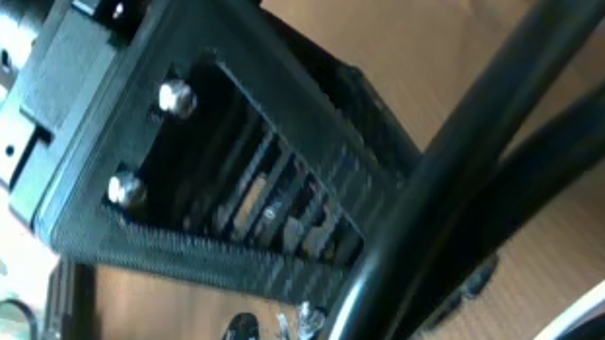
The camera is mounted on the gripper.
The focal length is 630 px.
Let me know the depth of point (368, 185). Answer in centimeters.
Looks like 11.9 cm.
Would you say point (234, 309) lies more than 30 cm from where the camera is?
yes
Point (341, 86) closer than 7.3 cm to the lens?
no
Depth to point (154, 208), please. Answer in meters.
I'd say 0.127 m.
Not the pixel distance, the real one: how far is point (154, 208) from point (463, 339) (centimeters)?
15.0 cm
